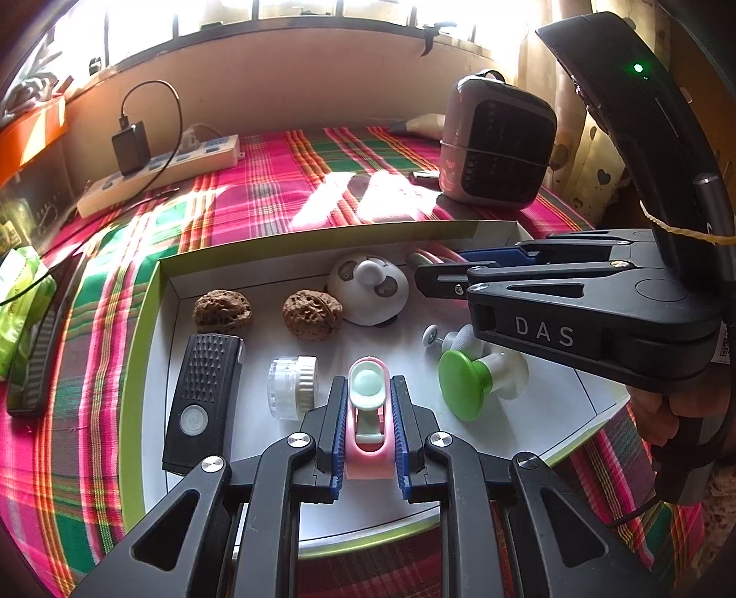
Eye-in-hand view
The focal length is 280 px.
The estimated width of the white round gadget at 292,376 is 2 cm.
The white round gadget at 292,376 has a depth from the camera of 10 cm.
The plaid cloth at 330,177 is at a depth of 27 cm.
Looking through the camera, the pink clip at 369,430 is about 10 cm away.
